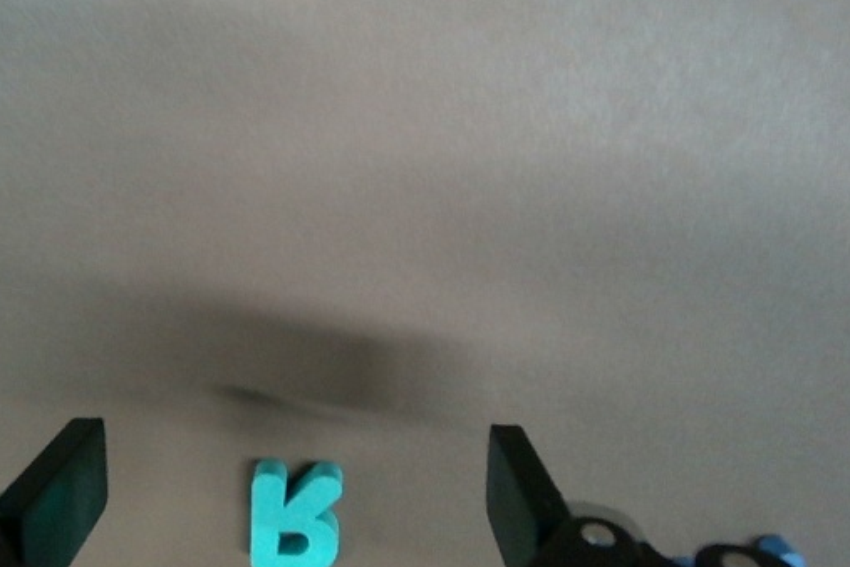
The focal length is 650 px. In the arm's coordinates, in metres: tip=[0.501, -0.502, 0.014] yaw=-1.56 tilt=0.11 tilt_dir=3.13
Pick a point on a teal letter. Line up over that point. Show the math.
Teal letter: pixel (294, 517)
Spot straight below the gripper: (302, 412)
Offset right in the image ~ -0.003 m
Offset up in the image ~ -0.028 m
Image right, in the arm's axes = (cos(yaw), sin(yaw)) = (cos(-1.56), sin(-1.56)) = (0.011, -1.000)
Image up, in the arm's axes = (-sin(yaw), cos(yaw)) = (1.000, 0.011)
Move = offset right * image right + offset up * image up = -0.003 * (0.011, -1.000) + (-0.028) * (1.000, 0.011) = (-0.028, 0.003) m
New position = tip + move = (0.501, -0.502) + (-0.028, 0.003) = (0.473, -0.499) m
Distance to move = sqrt((-0.028)**2 + 0.003**2) = 0.028 m
Already lined up (within 0.02 m)? 0.028 >= 0.02, so no
